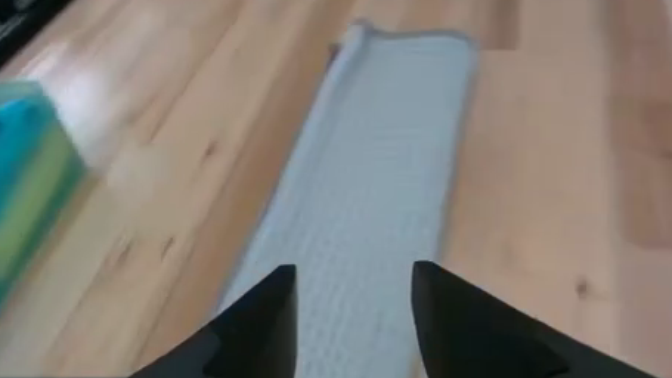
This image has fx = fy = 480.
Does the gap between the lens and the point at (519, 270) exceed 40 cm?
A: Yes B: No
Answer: B: No
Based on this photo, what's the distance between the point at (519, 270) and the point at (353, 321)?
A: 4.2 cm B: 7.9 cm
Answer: B: 7.9 cm
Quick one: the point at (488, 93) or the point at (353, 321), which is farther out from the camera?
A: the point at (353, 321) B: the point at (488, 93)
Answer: B: the point at (488, 93)
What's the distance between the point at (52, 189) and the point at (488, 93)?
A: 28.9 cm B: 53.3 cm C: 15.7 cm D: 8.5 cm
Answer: A: 28.9 cm
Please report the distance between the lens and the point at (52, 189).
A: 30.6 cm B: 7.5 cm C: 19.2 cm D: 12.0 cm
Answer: A: 30.6 cm
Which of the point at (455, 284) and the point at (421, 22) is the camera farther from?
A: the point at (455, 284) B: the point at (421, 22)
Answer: B: the point at (421, 22)
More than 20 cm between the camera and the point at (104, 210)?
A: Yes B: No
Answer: A: Yes
